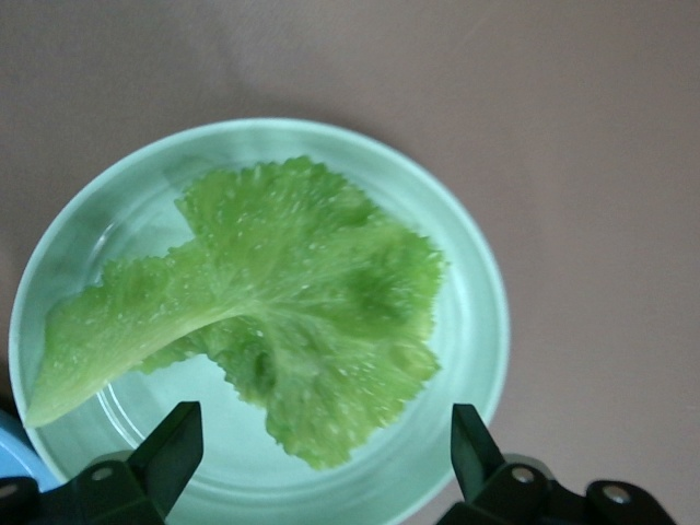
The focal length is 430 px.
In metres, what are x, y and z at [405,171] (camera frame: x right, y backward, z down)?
(0.020, -0.160, -0.036)

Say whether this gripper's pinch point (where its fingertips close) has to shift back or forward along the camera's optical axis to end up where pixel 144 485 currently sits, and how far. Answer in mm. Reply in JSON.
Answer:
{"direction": "back", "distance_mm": 50}

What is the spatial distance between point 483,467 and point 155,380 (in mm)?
143

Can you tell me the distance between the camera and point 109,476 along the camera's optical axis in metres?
0.106

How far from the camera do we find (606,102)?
197 mm

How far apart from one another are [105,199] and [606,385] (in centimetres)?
26.5

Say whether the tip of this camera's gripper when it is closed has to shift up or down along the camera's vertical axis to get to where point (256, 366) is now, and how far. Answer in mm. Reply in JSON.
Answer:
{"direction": "up", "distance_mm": 19}

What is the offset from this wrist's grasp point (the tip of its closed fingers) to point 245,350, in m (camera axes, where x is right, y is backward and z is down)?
(-0.036, -0.018, -0.026)

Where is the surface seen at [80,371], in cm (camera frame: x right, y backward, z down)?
(-10.7, -16.5, 4.1)

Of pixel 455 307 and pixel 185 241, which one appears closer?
pixel 185 241

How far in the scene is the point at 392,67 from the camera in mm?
177

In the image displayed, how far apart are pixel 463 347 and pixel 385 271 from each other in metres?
0.053

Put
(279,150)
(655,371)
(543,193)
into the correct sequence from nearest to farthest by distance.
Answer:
(279,150)
(543,193)
(655,371)

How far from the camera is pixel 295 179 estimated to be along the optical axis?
0.169 metres

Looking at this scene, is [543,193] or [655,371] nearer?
[543,193]

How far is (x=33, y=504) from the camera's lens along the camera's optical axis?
101mm

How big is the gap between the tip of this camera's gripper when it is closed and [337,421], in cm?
2.4

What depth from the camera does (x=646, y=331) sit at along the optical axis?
0.235 m

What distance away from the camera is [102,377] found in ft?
0.540

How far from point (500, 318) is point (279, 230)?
4.03 inches

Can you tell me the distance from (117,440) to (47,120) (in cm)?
13.5

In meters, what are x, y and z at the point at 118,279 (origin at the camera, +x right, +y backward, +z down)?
(-0.093, -0.166, 0.005)

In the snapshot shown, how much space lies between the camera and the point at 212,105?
0.170 metres

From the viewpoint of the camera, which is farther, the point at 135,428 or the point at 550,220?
the point at 550,220

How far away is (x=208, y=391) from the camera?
19.2cm

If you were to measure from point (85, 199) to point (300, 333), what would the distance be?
0.093 metres

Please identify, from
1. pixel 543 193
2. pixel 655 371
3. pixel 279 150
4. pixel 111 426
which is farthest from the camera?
pixel 655 371
